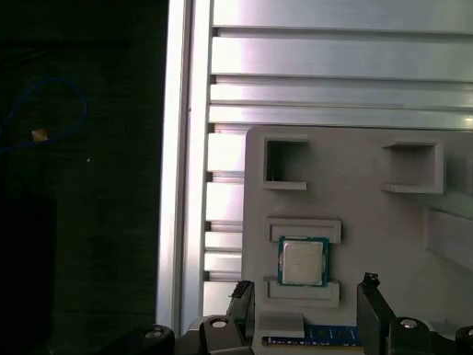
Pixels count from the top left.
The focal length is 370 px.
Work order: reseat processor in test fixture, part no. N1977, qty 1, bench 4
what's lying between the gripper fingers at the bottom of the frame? a blue stick-like board in a grey holder
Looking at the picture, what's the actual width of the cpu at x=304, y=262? 37 mm
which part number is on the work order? The part number on the work order is N1977.
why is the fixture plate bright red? It isn't red, it's grey.
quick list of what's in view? CPU, grey fixture, blue stick, metal rails, blue wire, black gripper
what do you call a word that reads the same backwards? a palindrome
